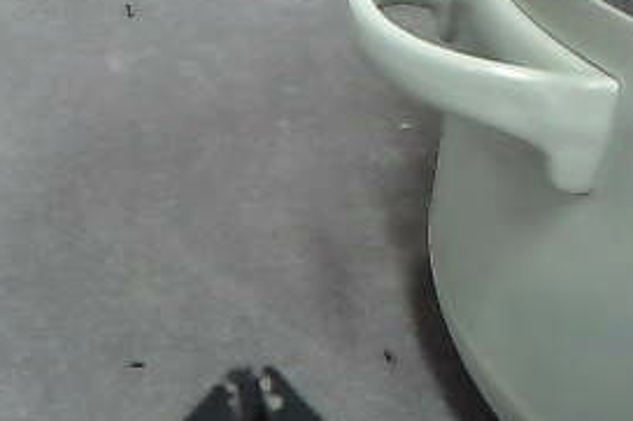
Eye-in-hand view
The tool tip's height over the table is 121 millimeters.
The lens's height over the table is 218 millimeters.
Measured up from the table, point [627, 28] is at 133 millimeters.
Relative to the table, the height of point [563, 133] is 113 millimeters.
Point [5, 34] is 0 millimeters above the table.
